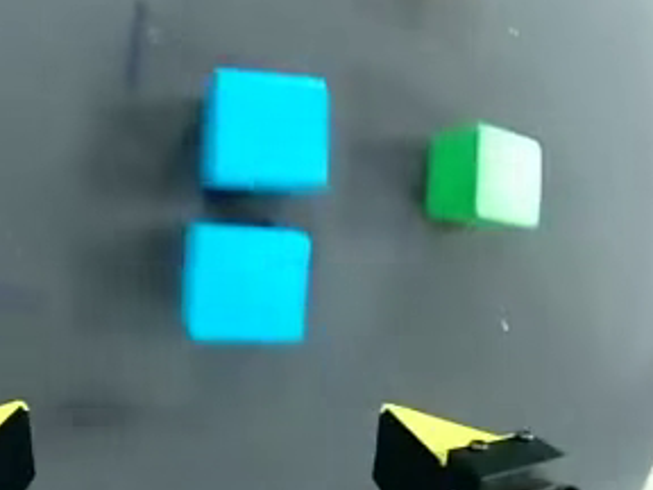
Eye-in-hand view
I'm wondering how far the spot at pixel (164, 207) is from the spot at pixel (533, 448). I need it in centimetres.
~12.1 cm

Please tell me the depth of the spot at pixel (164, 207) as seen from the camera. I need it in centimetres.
Roughly 14.1 cm.

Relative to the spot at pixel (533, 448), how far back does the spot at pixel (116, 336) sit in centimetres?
I'd say 5.7 cm.

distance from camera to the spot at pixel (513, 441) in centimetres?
Its depth is about 8.5 cm.

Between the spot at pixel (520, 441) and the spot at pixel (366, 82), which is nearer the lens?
Going with the spot at pixel (520, 441).

